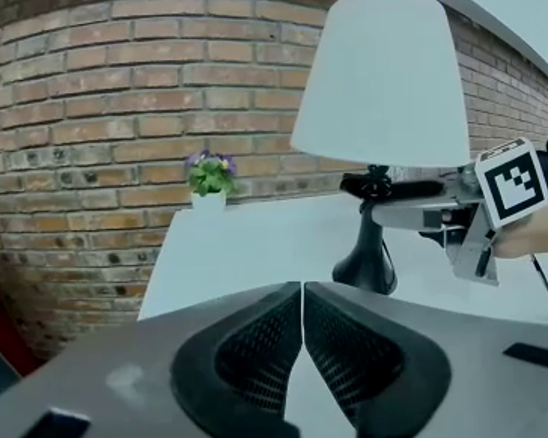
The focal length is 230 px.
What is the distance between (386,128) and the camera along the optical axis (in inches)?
6.40

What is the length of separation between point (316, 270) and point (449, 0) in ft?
3.043

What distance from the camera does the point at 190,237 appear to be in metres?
0.461

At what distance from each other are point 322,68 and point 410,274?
321 millimetres

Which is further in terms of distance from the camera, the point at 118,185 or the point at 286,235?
the point at 118,185

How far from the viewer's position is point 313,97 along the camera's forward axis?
204mm

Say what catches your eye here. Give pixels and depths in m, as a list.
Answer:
- lamp (380, 89): 0.159 m

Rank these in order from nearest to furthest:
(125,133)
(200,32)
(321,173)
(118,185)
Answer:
1. (200,32)
2. (125,133)
3. (118,185)
4. (321,173)

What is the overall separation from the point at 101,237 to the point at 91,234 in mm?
32

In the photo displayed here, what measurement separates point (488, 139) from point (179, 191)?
4.287 feet

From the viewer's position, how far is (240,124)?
20.76 inches

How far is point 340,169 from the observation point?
2.112ft

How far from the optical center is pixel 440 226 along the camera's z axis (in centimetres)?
21.4

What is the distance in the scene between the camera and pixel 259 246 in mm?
429

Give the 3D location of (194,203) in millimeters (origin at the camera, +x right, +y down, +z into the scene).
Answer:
(-182, -31, 515)

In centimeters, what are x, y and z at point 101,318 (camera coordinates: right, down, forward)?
(-58.2, 35.8, 67.8)

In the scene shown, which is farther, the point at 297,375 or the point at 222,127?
the point at 222,127

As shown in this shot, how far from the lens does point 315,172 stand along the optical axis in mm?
628
